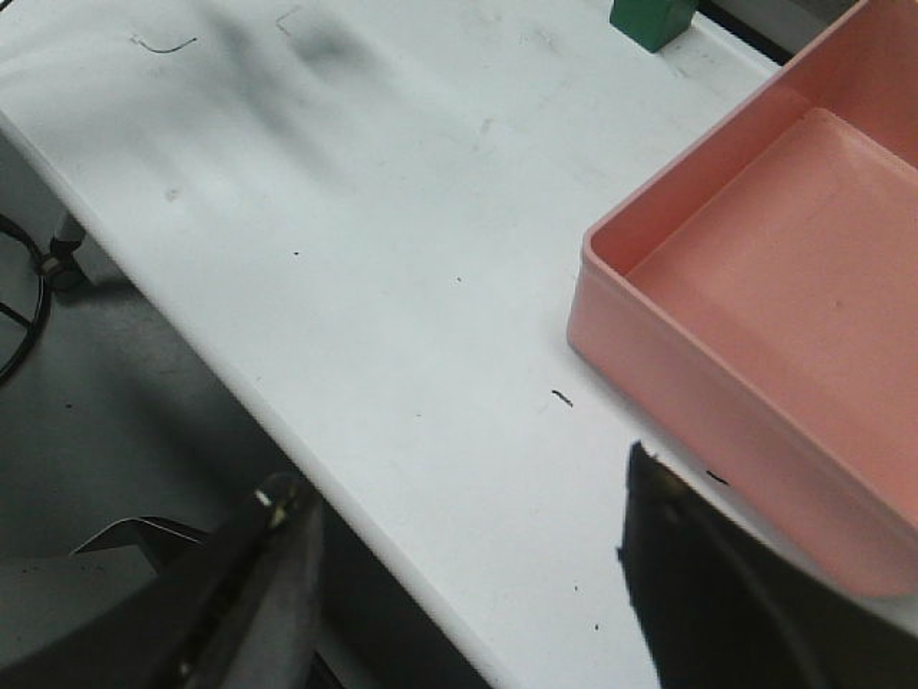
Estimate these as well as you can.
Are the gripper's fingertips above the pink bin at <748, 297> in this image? no
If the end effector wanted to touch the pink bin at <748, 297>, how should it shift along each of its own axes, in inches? 7.3in to the right, 2.9in down, 13.6in forward
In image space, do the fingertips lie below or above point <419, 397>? below
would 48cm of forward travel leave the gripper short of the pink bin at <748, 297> no
